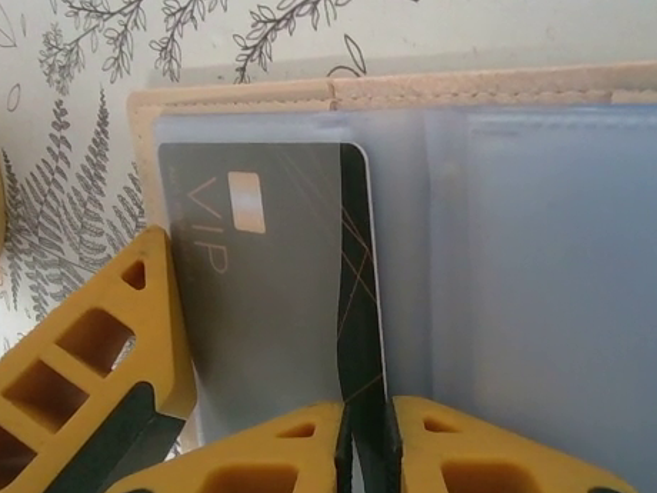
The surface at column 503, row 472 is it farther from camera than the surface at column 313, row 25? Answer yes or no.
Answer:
No
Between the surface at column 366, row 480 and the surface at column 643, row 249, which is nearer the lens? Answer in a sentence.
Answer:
Depth-wise, of the surface at column 643, row 249 and the surface at column 366, row 480, the nearer is the surface at column 643, row 249.
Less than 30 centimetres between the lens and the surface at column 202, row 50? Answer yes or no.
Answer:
Yes
